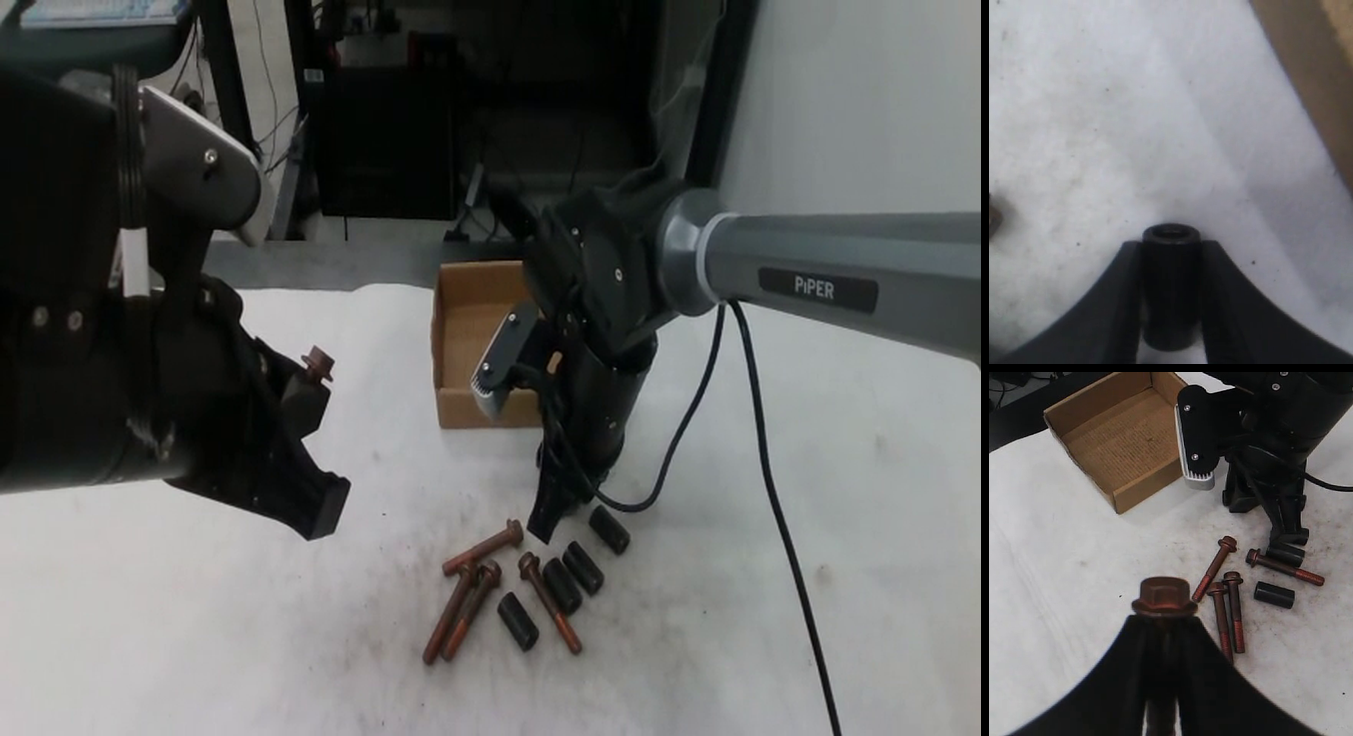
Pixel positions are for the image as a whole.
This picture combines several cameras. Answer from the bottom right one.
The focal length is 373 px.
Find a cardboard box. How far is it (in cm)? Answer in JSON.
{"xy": [1118, 440], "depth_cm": 46.4}
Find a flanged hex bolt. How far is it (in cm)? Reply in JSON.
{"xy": [1164, 597], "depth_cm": 11.3}
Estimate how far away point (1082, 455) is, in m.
0.46
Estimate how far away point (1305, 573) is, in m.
0.36
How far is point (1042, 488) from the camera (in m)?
0.44
